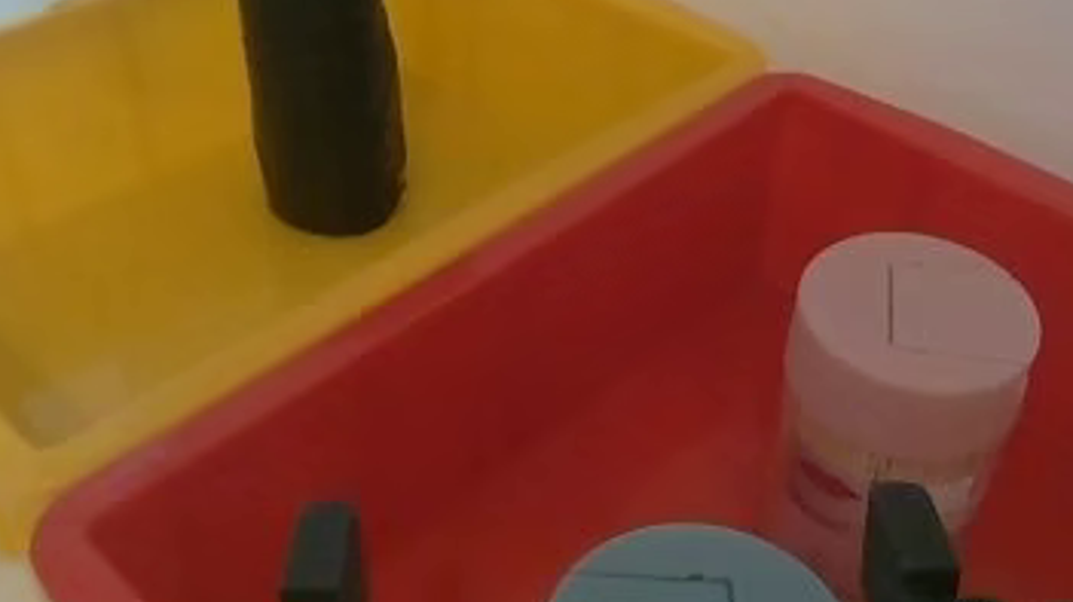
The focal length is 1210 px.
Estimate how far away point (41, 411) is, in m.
0.33
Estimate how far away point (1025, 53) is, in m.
0.36
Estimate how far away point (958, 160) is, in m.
0.32
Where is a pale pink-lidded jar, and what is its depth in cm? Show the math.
Pixel: (912, 340)
Edge pixels: (787, 389), (996, 450)
Span in the image = √((996 - 787)² + (450 - 389)²) = 218 px
True span ≈ 4.3 cm
Depth = focal length × true span / span in the image = 1210 × 4.3 / 218 = 23.9 cm
